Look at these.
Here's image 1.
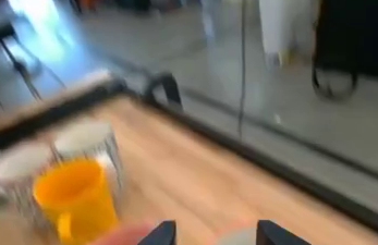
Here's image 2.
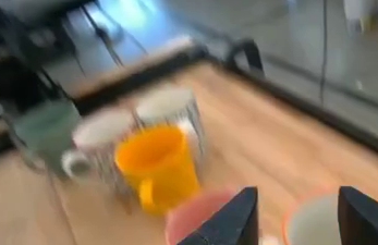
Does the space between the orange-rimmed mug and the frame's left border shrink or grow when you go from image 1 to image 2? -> grow
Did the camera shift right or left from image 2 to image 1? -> right
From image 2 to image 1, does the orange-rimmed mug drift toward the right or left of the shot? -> left
